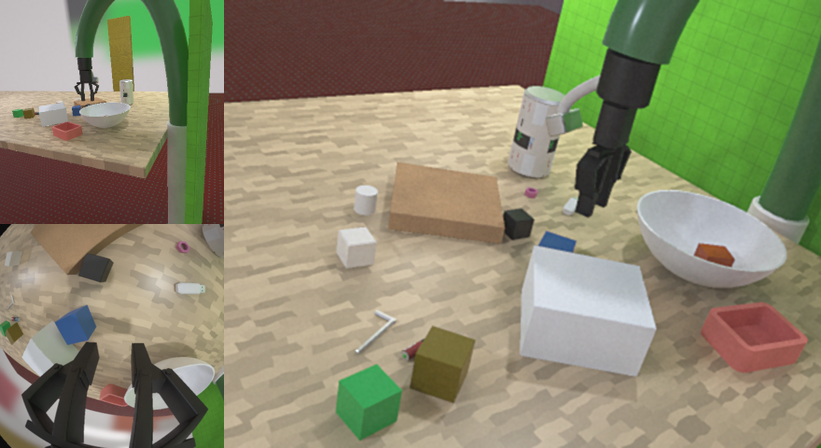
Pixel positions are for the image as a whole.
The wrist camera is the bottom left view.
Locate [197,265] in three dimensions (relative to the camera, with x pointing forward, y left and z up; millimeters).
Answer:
(74, -115, 102)

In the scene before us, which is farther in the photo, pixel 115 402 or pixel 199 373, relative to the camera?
pixel 115 402

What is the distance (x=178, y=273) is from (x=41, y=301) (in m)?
0.225

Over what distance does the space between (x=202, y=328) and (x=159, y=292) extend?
0.347 feet

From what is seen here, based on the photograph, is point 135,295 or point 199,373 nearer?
point 135,295

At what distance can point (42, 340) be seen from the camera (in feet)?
0.425

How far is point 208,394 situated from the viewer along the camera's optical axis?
0.221m

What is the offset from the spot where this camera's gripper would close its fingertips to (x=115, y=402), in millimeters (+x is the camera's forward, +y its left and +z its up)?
(166, -2, -192)

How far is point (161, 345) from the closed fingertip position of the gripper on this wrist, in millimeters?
104

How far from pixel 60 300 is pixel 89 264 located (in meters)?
0.082

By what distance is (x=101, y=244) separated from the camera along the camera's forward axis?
0.077 m

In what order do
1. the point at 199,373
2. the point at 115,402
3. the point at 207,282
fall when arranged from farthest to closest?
the point at 115,402 > the point at 199,373 > the point at 207,282

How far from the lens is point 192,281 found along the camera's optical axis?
9.0cm

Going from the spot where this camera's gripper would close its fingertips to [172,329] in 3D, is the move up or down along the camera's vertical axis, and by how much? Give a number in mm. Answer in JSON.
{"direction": "up", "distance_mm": 24}

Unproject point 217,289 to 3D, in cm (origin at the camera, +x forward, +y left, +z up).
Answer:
(8.0, -16.7, 7.8)

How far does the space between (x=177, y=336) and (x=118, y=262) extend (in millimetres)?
145

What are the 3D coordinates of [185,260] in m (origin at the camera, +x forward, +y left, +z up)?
(0.078, -0.093, 0.103)

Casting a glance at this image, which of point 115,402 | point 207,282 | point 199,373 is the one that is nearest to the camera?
point 207,282

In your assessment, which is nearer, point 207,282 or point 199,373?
point 207,282

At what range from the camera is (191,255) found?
0.228ft

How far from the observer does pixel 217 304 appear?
92 millimetres

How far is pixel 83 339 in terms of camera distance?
0.124 metres

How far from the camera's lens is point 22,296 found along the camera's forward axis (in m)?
0.143

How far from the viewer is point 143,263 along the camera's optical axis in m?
0.096

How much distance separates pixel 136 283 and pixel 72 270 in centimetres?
8.3

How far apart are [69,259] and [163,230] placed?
0.410 feet
